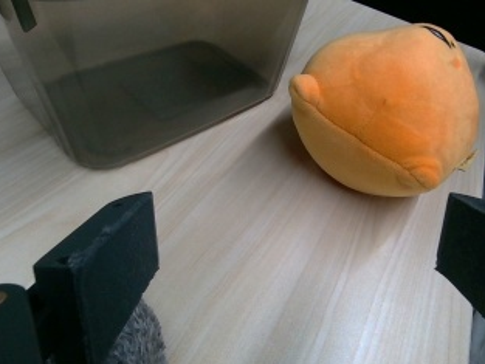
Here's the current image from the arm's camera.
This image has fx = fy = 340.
Input: Report the depth value at the container. Give it in inches. Tell me briefly.
Output: The container sits 7.5 inches from the camera.
Input: Find the true width of the plush. Give it in inches. Tell me briefly.
Output: The estimated width of the plush is 4.7 inches.
Input: Give the 3D distance separating the container at (132,72) and the plush at (383,89). Give it in inches. Tell me briefly.
Output: Measured point to point, the container at (132,72) and the plush at (383,89) are 5.7 inches apart.
